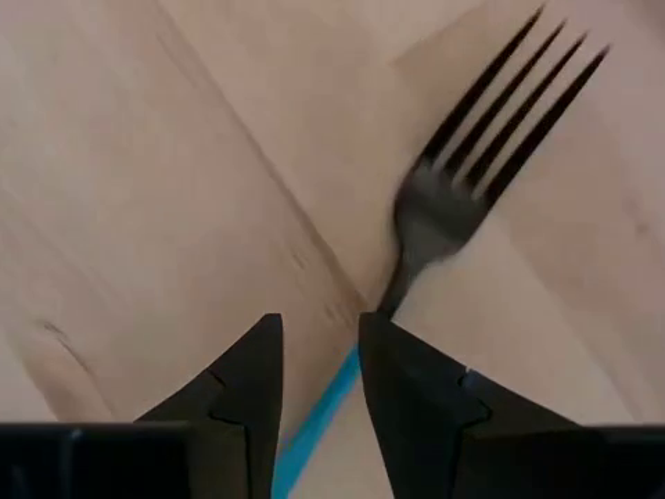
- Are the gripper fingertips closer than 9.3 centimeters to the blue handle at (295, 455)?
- yes
